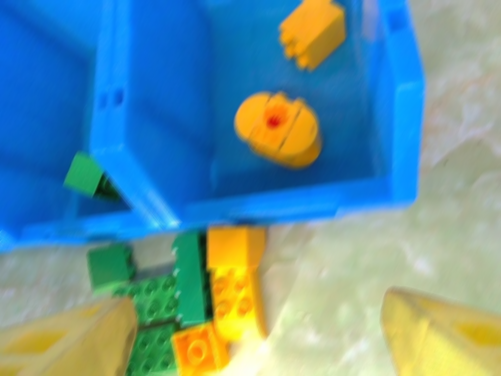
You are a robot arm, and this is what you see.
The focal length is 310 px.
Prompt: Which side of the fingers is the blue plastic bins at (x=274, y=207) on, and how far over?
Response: Something like 11 millimetres to the right.

